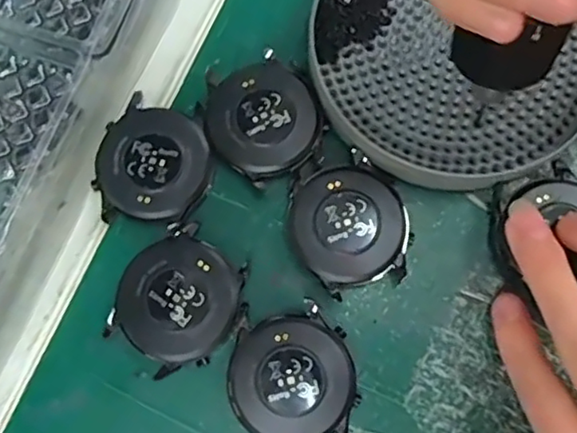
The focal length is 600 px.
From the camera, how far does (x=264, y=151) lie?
23.1 cm

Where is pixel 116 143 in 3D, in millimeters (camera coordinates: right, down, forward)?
(-67, -28, 232)

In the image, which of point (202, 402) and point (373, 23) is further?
point (373, 23)

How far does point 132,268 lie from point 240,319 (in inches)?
1.76

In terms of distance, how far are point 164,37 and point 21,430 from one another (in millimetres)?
161

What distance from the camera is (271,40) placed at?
0.824 feet

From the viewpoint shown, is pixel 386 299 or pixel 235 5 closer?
pixel 386 299

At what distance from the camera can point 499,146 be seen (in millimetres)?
233

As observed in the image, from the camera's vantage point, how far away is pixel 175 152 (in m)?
0.230

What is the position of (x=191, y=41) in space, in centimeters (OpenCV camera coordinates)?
(-4.1, -7.3, 25.0)

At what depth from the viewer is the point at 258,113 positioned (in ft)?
0.765

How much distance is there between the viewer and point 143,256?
0.732 feet

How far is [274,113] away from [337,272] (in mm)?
66

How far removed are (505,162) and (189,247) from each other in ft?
0.408

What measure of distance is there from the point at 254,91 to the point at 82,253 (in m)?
0.093

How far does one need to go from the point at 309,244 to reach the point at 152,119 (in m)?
0.079

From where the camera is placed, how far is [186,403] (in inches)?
8.60

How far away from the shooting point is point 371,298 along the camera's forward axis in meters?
0.229

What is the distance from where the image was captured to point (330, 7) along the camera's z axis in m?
0.239

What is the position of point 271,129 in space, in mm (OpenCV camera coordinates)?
(-7, -34, 232)
